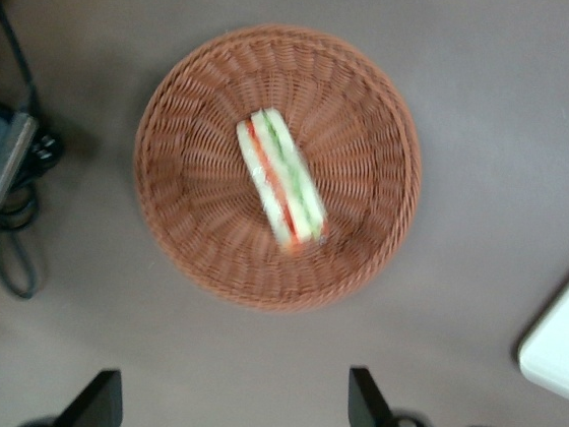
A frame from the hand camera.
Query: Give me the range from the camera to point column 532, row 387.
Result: The distance between the camera and point column 532, row 387 comes out to 50.5 cm.
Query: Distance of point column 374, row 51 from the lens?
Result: The camera sees point column 374, row 51 at a depth of 41.8 cm.
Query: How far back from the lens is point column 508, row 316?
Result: Point column 508, row 316 is at a depth of 48.3 cm.
